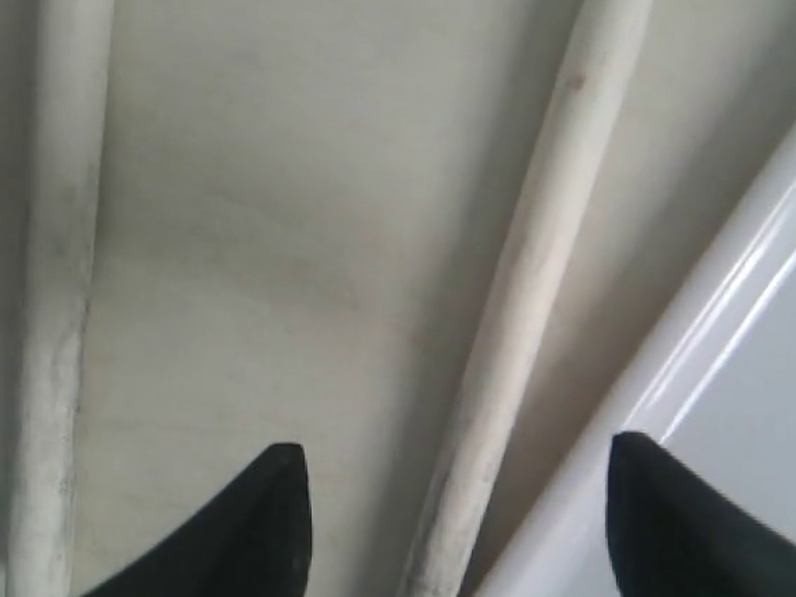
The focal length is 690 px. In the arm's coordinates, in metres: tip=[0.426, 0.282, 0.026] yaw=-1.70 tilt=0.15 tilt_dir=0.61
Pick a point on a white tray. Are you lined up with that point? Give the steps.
White tray: at (760, 409)
Spot straight below the gripper: (470, 391)
Gap right in the image ≈ 0.067 m
Gap up in the image ≈ 0.000 m
Image right, in the arm's axes = (cos(yaw), sin(yaw)) = (cos(-1.70), sin(-1.70)) = (-0.129, -0.992)
Image up, in the arm's axes = (-sin(yaw), cos(yaw)) = (0.992, -0.129)
Move = gap right × image right + gap up × image up = 0.067 × (-0.129, -0.992) + 0.000 × (0.992, -0.129) = (-0.009, -0.066) m
Goal = tip + move = (0.426, 0.282) + (-0.009, -0.066) = (0.417, 0.216) m
Length of the move = √((-0.009)² + (-0.066)²) = 0.067 m
Lined up (within 0.02 m)? 0.067 ≥ 0.02, so no
